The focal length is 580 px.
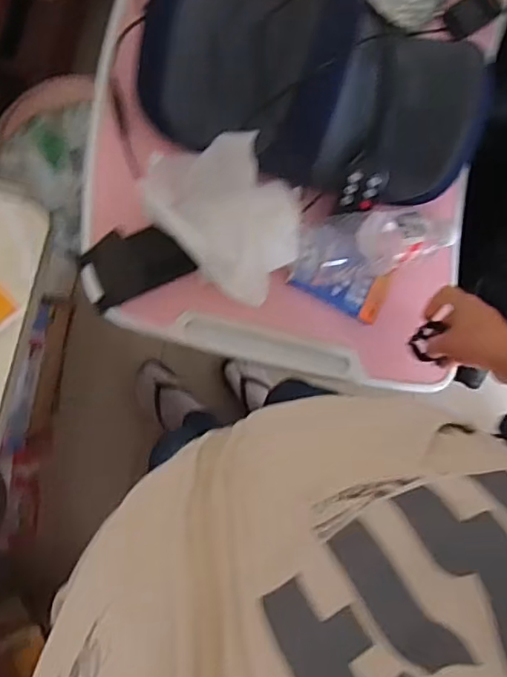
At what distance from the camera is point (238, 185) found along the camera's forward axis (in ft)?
1.941

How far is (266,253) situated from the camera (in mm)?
599

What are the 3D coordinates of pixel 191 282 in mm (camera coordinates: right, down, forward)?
(-68, -64, 646)

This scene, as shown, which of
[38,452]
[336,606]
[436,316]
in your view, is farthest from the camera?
[38,452]

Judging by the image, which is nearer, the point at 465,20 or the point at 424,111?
the point at 424,111

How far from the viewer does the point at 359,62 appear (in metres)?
0.535

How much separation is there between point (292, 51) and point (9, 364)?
1.492 feet

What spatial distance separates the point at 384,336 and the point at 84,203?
385 millimetres

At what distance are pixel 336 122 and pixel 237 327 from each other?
0.245 metres

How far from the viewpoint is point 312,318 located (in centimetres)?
72.0

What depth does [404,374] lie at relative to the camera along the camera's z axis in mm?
718

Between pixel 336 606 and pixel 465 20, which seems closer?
pixel 336 606

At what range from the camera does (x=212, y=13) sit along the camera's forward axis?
20.68 inches

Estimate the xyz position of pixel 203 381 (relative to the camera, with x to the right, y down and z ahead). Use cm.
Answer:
(-10.6, 8.7, 126.5)

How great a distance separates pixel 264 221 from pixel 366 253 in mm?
137

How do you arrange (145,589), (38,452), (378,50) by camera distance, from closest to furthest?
(145,589) → (378,50) → (38,452)

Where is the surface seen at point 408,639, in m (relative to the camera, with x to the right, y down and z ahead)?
(0.045, 0.085, 0.174)

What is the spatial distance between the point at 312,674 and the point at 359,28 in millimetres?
527

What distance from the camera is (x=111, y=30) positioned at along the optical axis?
60.3cm

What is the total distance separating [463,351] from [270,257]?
21.2 centimetres

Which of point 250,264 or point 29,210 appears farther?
point 29,210

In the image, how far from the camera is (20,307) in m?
0.666

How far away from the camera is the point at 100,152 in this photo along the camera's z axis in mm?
620
